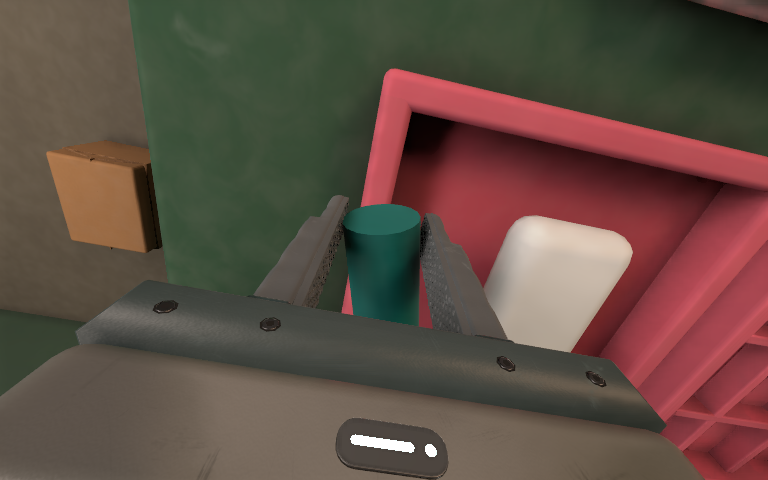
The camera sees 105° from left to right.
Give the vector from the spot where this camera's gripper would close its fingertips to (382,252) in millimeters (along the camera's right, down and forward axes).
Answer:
(-1, 21, -42)

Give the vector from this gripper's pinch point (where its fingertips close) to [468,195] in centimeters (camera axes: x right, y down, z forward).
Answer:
(9.2, -3.5, 11.4)

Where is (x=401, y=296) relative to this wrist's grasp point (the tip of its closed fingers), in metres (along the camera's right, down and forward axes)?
(0.011, 0.048, -0.026)

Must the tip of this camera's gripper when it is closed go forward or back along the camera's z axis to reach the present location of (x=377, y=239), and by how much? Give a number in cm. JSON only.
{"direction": "back", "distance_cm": 4.6}

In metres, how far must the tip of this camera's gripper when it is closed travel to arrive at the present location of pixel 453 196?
0.142

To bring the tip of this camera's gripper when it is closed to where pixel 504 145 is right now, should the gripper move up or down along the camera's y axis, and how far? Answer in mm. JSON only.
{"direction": "up", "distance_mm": 82}

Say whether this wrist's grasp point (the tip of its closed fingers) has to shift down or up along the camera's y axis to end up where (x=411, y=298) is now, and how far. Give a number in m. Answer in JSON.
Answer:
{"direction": "down", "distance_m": 0.051}

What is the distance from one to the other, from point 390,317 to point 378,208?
0.232ft

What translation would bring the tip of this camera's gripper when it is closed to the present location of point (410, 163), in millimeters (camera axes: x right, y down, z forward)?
(27, -66, 100)

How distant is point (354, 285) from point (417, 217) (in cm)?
5.8

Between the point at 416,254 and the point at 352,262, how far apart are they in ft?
0.128

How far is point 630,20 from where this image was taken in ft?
0.859

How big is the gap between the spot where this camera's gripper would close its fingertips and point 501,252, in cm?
12.9

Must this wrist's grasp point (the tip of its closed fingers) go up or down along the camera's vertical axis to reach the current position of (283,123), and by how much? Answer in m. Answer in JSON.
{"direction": "up", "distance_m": 0.106}

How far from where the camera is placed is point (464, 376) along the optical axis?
6.8 centimetres

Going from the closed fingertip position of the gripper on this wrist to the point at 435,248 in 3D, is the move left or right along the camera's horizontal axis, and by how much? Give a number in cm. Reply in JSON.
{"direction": "right", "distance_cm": 2.7}

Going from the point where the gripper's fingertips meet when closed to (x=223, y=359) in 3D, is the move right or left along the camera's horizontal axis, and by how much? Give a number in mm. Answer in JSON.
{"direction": "left", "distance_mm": 33}

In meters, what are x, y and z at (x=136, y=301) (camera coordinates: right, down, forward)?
(-0.057, 0.014, 0.068)

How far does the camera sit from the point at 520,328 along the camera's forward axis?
0.281 m

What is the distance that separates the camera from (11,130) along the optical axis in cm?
99.9
